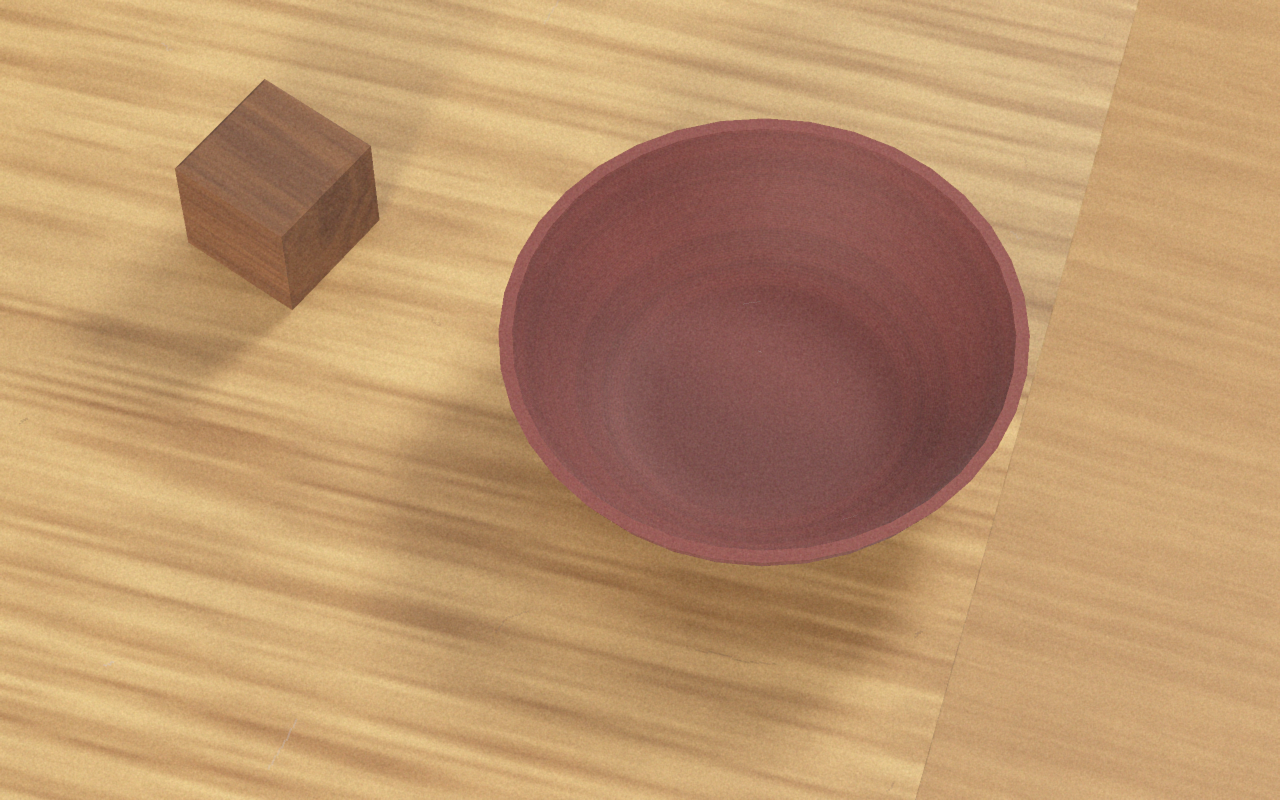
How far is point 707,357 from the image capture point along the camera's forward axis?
98.5 cm

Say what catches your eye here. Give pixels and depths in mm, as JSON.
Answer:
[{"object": "block", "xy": [278, 193], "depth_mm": 977}]

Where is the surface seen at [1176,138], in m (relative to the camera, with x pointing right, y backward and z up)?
(0.247, -1.990, 0.120)

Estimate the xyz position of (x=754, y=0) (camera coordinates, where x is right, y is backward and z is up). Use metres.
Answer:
(0.028, -1.044, 0.096)

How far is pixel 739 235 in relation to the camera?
0.994 metres

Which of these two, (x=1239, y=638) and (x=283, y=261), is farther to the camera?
(x=1239, y=638)

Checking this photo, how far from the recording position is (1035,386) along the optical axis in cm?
191.8

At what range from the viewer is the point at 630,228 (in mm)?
986

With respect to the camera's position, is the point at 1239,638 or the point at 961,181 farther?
the point at 1239,638

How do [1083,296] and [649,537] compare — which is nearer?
[649,537]

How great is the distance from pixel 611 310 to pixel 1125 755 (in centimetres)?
87.7

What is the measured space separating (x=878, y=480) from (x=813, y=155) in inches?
3.07

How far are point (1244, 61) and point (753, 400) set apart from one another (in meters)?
1.077

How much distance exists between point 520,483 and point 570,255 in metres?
0.053

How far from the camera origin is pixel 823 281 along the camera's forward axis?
993mm

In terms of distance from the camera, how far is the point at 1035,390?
1.917m

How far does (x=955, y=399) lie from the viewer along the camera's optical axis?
38.06 inches

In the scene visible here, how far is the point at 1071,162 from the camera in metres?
1.017
